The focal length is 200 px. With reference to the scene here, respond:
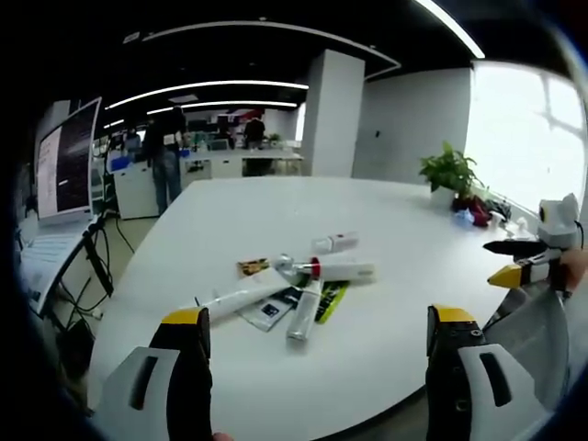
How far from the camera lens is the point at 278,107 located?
5.280 m

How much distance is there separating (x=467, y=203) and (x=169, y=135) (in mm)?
2693

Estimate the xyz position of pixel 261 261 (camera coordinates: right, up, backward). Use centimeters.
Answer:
(-10.6, -7.2, -38.6)

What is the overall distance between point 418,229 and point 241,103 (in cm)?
625.4

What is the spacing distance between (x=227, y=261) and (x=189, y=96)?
625.3 cm

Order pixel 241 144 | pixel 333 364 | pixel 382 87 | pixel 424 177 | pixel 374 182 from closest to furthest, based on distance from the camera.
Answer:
pixel 333 364, pixel 374 182, pixel 424 177, pixel 382 87, pixel 241 144

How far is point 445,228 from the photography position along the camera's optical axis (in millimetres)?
667

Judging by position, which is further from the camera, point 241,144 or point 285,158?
point 241,144

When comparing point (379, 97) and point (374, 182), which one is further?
point (379, 97)

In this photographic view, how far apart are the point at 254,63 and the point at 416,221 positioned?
4132 millimetres

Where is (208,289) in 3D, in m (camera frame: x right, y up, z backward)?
(-0.184, -0.111, -0.293)

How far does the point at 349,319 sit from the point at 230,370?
191mm

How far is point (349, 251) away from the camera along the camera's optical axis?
1.508 feet

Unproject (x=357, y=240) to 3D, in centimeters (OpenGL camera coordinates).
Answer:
(11.2, -3.4, -47.8)

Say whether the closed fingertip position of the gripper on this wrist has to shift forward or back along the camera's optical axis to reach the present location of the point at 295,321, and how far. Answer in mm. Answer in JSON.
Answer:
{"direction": "forward", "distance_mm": 110}

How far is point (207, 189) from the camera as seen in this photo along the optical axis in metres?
0.821

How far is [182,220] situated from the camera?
20.28 inches

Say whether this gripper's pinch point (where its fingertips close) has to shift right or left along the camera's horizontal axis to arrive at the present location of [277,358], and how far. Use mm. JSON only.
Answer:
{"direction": "left", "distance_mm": 43}

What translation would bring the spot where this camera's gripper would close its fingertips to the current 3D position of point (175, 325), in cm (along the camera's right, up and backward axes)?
(-6.8, 0.0, 5.3)

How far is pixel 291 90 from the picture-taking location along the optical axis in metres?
4.658

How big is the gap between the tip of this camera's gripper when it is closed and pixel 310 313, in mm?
142

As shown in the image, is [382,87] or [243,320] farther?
[382,87]

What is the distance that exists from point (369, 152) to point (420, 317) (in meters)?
3.452

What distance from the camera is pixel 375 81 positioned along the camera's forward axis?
2.785 metres

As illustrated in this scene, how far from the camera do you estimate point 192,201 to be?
0.667 m

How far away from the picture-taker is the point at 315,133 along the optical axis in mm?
2562

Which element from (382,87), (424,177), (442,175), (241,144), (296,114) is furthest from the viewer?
(296,114)
